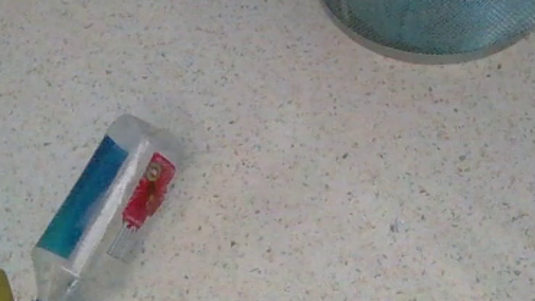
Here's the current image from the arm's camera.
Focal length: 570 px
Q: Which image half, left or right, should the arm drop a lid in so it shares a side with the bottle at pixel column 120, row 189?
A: left
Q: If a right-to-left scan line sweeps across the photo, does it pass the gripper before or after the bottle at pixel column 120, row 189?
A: before
